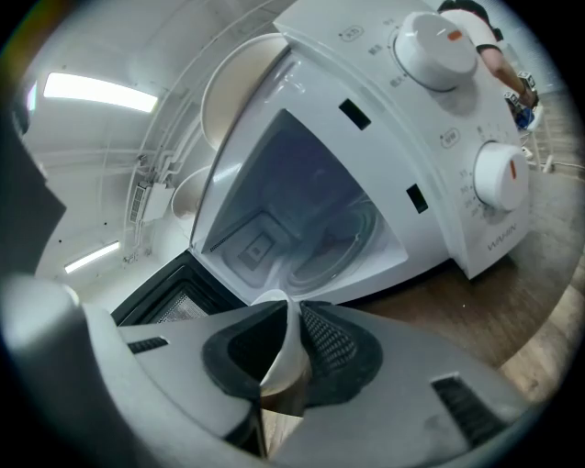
Please report the distance between the lens and the point at (197, 249). (in cm)
=> ~24.2 centimetres
Please estimate how far the point at (197, 249) lies from the point at (224, 248). (in cm)
=> ~5.9 centimetres
How much distance separates the camera from the point at (394, 285), in cm?
=> ~14.2 centimetres
Checking: how far is the point at (253, 235) from my camera right now, in cm?
=> ~39.2 centimetres
Answer this for the image: the point at (362, 149) closer to the camera than the point at (222, 191)?
=> yes
I'd like the distance from the camera to the point at (256, 112). (in cm)
=> ~9.0 centimetres
Estimate how far from the lens the point at (224, 248) is. (in cm)
=> ~29.0 centimetres
